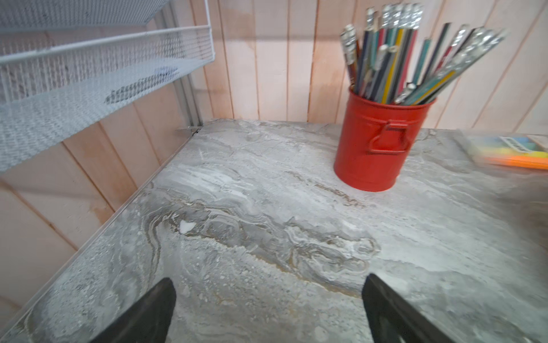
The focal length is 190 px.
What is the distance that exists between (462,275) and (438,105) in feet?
1.17

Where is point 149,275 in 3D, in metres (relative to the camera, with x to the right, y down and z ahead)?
(-0.123, 0.096, 0.199)

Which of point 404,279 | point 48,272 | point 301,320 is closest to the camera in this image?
point 301,320

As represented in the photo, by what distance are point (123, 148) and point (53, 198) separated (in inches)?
4.53

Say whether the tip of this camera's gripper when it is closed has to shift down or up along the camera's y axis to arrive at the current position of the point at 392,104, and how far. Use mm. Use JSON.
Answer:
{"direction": "up", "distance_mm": 123}

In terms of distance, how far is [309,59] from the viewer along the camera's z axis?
39.6 centimetres

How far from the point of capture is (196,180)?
1.006ft

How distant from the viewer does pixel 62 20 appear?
22.0cm

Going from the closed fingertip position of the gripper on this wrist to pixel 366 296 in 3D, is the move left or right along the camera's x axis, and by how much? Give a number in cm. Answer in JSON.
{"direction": "right", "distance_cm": 4.7}

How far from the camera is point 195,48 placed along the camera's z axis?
28.9 cm

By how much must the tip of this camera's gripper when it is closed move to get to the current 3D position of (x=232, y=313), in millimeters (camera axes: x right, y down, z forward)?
(-31, 63, 77)

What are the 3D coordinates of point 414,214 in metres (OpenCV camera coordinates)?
(0.183, 0.045, 0.241)

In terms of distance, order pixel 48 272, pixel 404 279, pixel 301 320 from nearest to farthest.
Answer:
pixel 301 320
pixel 404 279
pixel 48 272

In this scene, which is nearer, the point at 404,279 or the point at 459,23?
the point at 404,279

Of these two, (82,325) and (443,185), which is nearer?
(82,325)

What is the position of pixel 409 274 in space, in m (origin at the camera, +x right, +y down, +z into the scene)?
(0.138, 0.090, 0.189)

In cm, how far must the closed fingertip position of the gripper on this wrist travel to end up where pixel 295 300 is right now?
10.2

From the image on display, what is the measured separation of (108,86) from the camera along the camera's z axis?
0.18m

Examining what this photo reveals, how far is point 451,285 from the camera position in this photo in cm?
18.0

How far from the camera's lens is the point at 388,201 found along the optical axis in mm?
258

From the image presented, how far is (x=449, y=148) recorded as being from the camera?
0.34 meters

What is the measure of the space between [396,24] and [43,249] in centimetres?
47.7

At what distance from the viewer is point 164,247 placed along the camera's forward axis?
0.730ft

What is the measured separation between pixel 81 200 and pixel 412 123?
17.33 inches

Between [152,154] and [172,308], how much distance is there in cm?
37.7

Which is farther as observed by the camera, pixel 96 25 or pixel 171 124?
pixel 171 124

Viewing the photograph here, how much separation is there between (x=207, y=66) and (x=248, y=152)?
23.3 centimetres
